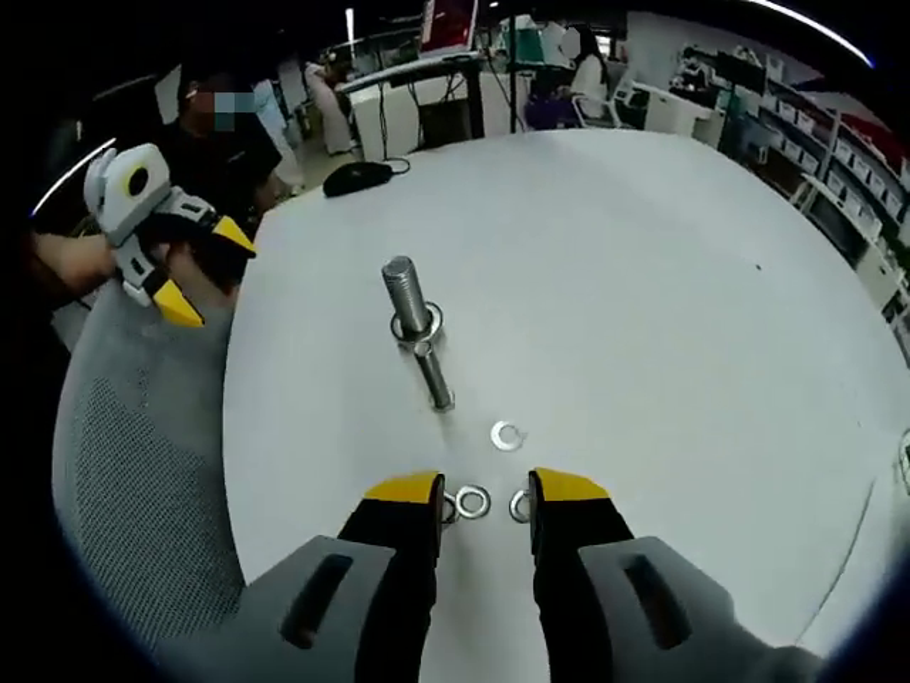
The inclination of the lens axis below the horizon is 54 degrees.
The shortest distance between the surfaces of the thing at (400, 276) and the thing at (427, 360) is 4.3 cm.
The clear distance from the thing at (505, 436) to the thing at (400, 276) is 7.4 cm.
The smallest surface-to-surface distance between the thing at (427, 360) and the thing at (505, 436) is 2.6 cm.
